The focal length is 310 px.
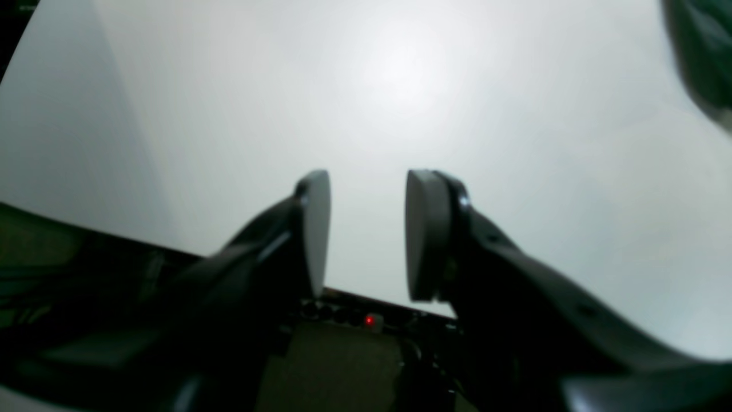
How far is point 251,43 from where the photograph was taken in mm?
235

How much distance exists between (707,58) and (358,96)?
282 mm

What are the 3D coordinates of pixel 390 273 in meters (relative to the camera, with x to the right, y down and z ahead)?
(0.012, 0.043, 0.208)

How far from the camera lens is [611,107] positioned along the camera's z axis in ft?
0.770

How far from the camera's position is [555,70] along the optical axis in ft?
0.782

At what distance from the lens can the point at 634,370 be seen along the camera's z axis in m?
0.043

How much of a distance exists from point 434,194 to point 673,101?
271mm

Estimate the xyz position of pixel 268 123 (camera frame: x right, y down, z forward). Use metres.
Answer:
(-0.075, -0.062, 0.224)

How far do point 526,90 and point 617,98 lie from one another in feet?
0.235

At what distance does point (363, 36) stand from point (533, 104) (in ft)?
0.456

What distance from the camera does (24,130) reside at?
217 mm

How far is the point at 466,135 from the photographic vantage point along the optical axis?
0.227 metres

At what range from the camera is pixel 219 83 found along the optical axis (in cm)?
22.9

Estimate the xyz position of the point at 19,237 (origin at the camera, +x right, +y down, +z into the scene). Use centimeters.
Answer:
(-106.5, 8.4, 91.6)

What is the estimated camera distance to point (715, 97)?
23.9 cm

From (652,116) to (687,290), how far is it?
13.0cm

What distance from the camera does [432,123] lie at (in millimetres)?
228

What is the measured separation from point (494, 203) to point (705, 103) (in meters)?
0.192
